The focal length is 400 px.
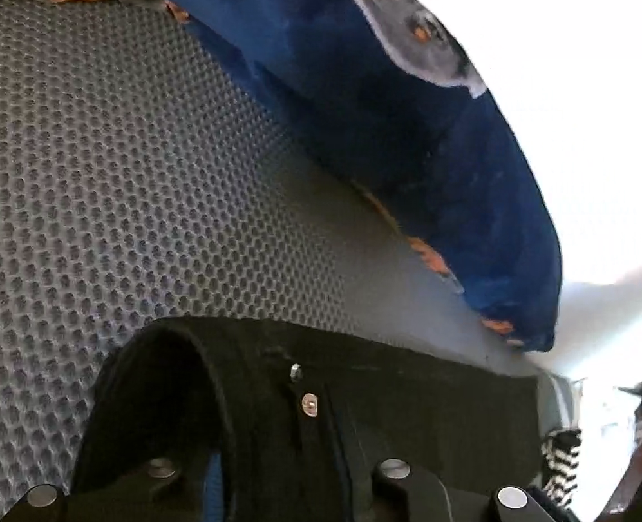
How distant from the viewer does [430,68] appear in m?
0.185

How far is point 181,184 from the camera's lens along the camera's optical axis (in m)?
0.160

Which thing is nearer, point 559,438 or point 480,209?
point 480,209

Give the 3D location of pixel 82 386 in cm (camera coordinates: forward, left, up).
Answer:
(10.3, 7.4, -3.9)

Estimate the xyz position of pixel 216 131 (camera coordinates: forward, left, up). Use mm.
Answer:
(186, 50, 65)

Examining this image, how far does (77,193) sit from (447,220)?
0.223m

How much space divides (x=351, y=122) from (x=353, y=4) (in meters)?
0.062

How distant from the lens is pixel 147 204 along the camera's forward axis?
144 millimetres

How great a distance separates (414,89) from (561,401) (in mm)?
1091

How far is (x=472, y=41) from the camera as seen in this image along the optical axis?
24.8 cm

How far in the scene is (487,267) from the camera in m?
0.317

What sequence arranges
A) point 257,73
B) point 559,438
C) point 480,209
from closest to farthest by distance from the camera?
point 257,73, point 480,209, point 559,438

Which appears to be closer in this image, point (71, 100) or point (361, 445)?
point (361, 445)

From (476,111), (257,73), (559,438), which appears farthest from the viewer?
(559,438)

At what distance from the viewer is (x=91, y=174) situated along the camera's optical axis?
0.126 m

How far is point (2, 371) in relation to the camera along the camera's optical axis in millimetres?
85

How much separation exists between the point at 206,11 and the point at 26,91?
8.5 cm

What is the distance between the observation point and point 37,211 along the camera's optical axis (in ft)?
0.351

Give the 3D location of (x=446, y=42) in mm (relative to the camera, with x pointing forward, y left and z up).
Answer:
(196, -75, 125)

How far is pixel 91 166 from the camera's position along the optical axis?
0.127 metres

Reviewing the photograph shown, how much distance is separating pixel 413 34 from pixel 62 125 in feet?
0.557

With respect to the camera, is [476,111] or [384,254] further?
[384,254]

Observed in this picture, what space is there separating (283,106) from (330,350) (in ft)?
0.424
